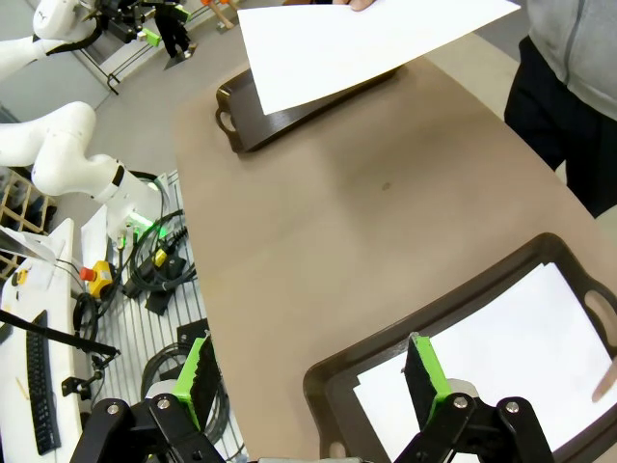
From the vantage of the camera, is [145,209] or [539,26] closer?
[539,26]

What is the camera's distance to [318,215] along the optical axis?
0.559 meters

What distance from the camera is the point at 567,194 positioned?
416 millimetres

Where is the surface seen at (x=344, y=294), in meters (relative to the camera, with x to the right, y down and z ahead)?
(0.044, 0.075, 0.484)

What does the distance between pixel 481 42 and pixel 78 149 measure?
6.768 feet

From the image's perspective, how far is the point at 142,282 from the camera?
77.9cm

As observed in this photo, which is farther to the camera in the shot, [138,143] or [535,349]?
[138,143]

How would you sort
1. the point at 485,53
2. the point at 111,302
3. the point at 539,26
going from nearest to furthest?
the point at 539,26 < the point at 111,302 < the point at 485,53

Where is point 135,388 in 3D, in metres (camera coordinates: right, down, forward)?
(-0.408, 0.338, 0.683)

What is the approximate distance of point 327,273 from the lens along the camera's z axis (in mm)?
509

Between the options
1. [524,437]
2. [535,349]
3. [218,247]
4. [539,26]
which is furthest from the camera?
[218,247]

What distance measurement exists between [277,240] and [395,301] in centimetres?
21.9

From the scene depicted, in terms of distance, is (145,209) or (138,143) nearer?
(145,209)

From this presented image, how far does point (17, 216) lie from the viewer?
89.22 inches

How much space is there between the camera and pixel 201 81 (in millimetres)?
2671

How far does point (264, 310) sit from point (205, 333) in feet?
0.645

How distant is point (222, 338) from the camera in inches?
20.62

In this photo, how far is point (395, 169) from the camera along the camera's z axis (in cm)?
54.3

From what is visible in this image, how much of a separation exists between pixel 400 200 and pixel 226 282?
12.23 inches

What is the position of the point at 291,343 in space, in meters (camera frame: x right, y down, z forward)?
(-0.030, 0.145, 0.479)

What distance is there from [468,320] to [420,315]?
62 millimetres

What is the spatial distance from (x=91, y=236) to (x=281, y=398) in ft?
3.086

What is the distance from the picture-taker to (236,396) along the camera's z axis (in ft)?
1.548
